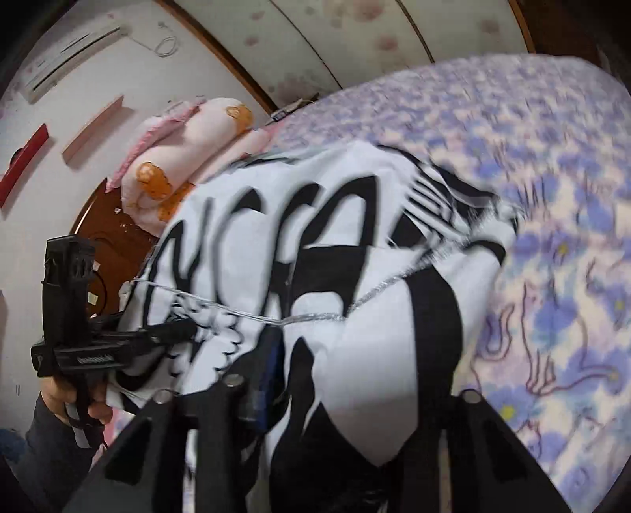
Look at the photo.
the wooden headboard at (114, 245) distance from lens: 88.9 cm
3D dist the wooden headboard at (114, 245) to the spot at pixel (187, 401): 126.8 cm
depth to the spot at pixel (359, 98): 69.4 cm
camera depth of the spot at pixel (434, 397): 6.3 cm
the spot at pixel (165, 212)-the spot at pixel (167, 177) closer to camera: the spot at pixel (167, 177)
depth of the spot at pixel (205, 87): 125.4 cm
